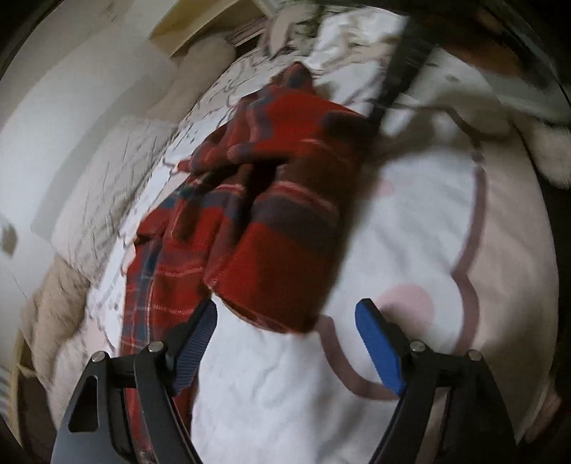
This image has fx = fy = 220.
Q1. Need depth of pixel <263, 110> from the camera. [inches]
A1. about 9.4 in

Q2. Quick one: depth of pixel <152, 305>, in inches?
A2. about 9.2 in

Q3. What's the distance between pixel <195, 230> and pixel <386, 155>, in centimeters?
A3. about 23.0 cm

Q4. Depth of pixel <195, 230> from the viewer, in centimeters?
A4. about 25.8 cm

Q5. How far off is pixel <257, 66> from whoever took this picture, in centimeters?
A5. about 59.3 cm

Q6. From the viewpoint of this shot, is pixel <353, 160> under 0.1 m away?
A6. no

